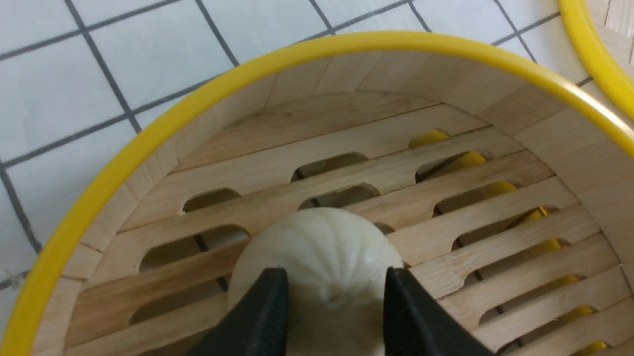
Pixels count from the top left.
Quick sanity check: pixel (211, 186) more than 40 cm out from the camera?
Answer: nope
